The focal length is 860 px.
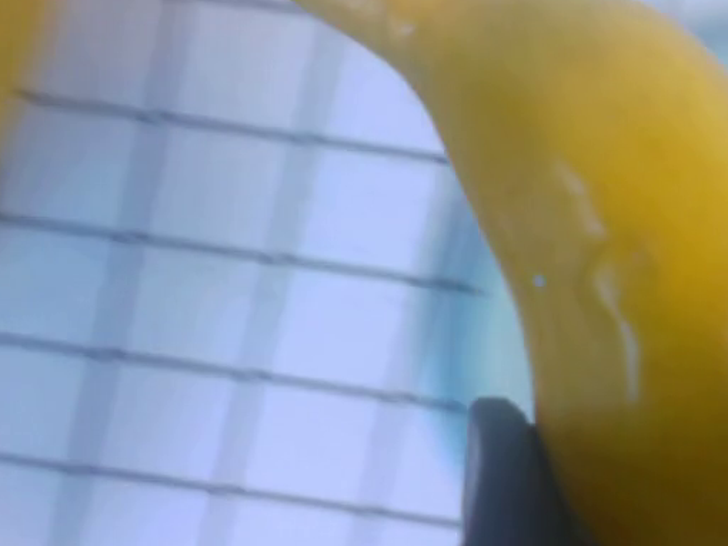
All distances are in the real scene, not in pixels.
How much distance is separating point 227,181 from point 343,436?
0.295 feet

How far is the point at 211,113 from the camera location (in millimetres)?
275

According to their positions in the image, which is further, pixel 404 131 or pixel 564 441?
pixel 404 131

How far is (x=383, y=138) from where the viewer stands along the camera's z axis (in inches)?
10.85

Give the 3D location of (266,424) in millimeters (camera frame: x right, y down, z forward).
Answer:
(-32, 49, 277)

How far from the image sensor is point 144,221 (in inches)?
10.84

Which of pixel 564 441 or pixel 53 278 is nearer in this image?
pixel 564 441

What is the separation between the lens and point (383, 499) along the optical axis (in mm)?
279

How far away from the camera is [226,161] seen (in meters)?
0.275

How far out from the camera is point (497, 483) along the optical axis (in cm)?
9.1

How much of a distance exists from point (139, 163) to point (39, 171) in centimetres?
3.2

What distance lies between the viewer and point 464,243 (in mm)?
276

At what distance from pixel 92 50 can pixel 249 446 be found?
0.135 metres

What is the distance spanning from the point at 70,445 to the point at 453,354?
128mm

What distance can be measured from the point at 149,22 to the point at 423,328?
0.425 feet

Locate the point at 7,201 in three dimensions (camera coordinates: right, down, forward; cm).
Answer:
(-11.3, -2.3, 27.5)

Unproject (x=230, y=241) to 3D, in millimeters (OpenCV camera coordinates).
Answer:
(-43, -10, 276)

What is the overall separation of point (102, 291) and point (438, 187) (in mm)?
113

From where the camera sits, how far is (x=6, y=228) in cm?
27.6

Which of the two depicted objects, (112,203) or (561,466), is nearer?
(561,466)

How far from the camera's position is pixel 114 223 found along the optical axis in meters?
0.275
